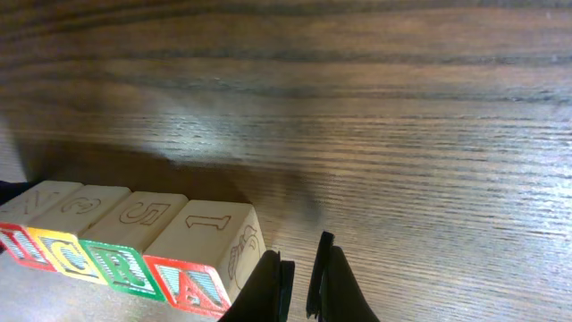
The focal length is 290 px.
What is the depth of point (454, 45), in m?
0.066
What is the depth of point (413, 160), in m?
0.084
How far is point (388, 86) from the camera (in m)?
0.075
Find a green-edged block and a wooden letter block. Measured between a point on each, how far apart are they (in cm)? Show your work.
Green-edged block: pixel (120, 263), depth ≈ 10.5 cm
Wooden letter block: pixel (56, 228), depth ≈ 11.0 cm
Gap in the image plane ≈ 3.0 cm
Depth gap = 11.0 - 10.5 = 0.5 cm
Straight-line distance = sqrt(gap in the image plane^2 + depth gap^2) = sqrt(3.0^2 + 0.5^2) = 3.0 cm
